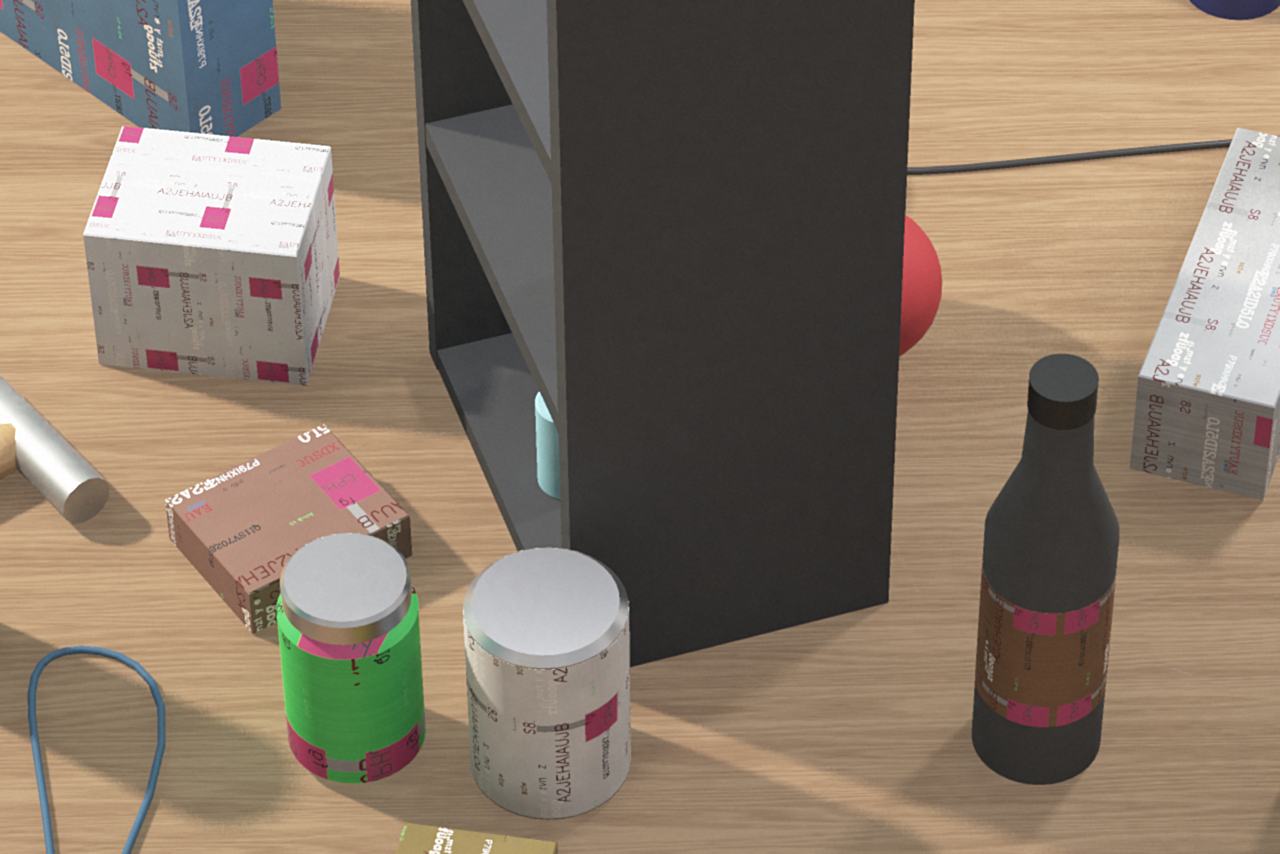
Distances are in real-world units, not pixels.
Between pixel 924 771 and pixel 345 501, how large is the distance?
31.2 cm

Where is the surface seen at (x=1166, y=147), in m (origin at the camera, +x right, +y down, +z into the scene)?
(0.277, -0.147, 2.457)

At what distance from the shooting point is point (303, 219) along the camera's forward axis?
7.524ft

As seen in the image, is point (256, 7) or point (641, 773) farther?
point (256, 7)

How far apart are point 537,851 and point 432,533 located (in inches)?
9.29

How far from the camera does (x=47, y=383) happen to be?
2.340 m

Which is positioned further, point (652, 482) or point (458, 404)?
point (458, 404)

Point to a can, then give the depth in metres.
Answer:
(548,682), 2.062 metres

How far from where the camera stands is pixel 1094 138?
246.8cm

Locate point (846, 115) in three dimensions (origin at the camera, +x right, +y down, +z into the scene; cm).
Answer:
(8.9, -13.4, 200.1)

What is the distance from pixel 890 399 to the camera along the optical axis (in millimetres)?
2132

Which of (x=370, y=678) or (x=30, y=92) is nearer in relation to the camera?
(x=370, y=678)

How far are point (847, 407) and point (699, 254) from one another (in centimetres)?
13.6

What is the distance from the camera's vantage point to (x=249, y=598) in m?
2.198

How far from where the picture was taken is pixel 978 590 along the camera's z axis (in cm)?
223.3

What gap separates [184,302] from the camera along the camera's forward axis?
2.309 meters

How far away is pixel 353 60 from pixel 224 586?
1.334 ft

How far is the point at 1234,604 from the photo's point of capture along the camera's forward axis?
2.225 metres
